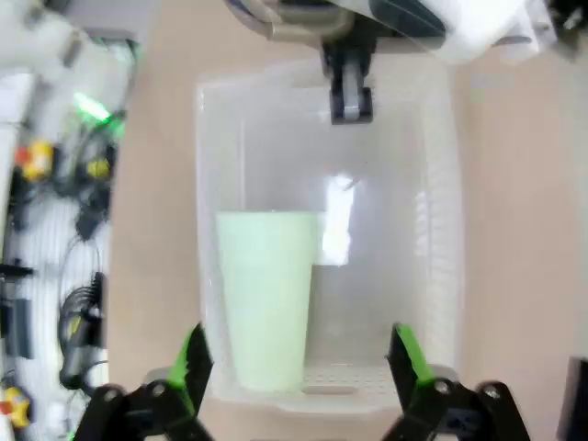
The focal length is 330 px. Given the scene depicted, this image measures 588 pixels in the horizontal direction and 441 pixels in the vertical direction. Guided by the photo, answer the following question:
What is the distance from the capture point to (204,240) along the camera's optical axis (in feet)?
0.95

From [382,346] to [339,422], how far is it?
9.6 cm

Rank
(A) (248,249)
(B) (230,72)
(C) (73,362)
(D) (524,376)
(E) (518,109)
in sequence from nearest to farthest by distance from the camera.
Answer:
(A) (248,249) → (D) (524,376) → (E) (518,109) → (B) (230,72) → (C) (73,362)

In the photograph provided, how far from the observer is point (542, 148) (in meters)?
0.30

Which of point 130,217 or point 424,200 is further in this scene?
point 130,217

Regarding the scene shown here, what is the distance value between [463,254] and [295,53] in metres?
0.30

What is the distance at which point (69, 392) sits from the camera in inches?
21.87

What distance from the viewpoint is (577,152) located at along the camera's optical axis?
0.29m

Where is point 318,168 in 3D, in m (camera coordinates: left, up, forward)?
(-0.024, 0.068, 0.353)

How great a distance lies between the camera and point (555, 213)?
28.9 cm

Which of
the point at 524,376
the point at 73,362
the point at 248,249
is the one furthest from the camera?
the point at 73,362

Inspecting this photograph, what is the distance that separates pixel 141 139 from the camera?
1.348 feet

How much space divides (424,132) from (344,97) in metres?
0.17

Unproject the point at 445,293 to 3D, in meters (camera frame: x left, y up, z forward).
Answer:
(-0.151, -0.062, 0.311)

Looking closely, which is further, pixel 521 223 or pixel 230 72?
pixel 230 72

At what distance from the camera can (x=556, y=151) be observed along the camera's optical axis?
11.53 inches

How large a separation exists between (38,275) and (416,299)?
78.5 centimetres

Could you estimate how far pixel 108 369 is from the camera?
38.0 centimetres

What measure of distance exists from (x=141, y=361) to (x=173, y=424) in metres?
0.35

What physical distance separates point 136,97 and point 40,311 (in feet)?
1.81

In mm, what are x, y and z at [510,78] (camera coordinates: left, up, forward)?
(-257, 183, 311)

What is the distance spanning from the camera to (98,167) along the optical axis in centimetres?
57.2

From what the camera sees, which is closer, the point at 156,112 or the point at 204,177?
the point at 204,177
